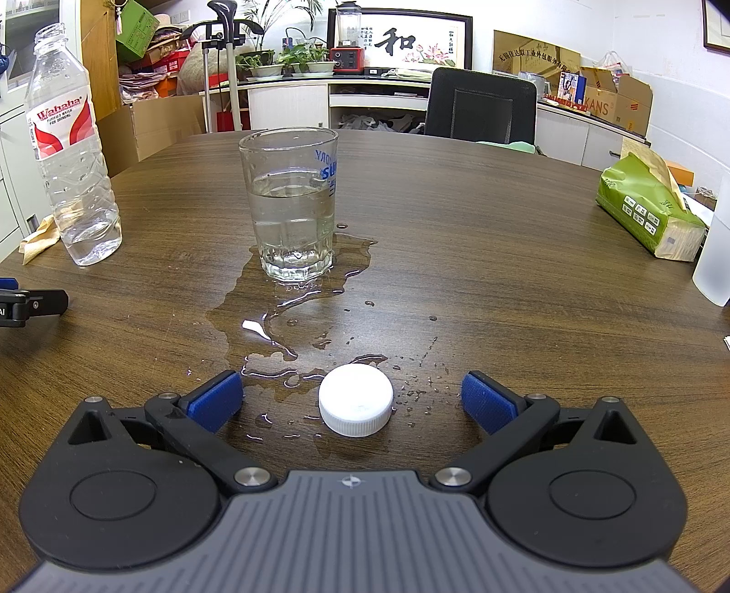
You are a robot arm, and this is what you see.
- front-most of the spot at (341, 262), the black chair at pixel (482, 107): The spot at (341, 262)
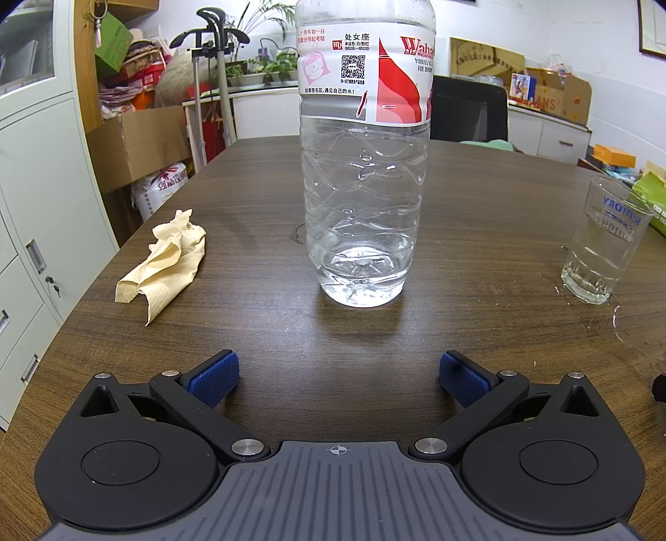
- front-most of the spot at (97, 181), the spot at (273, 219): The spot at (273, 219)
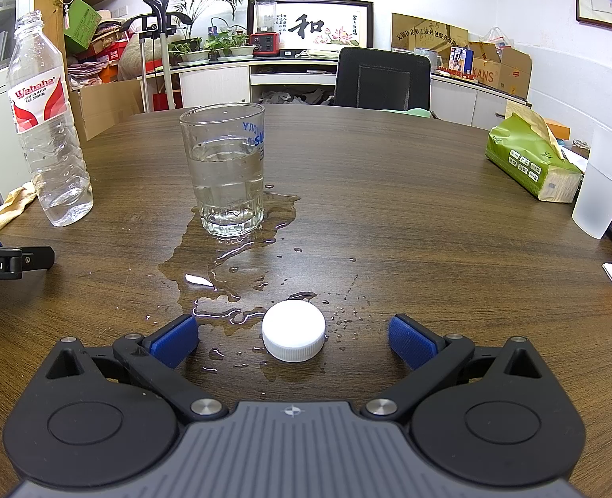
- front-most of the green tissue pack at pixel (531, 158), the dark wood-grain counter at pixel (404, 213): The dark wood-grain counter
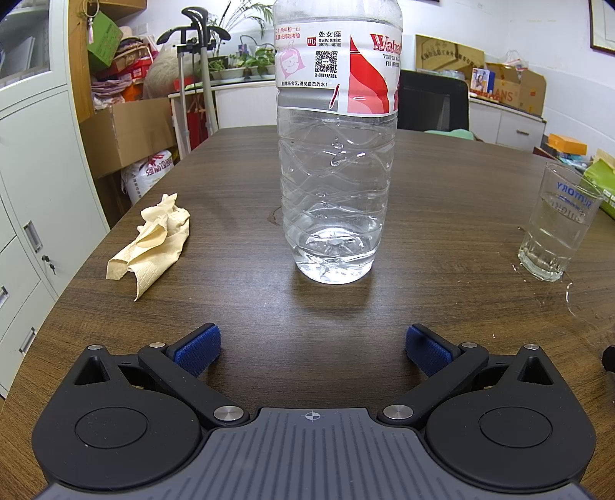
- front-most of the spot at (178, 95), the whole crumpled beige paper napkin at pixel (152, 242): The whole crumpled beige paper napkin at pixel (152, 242)
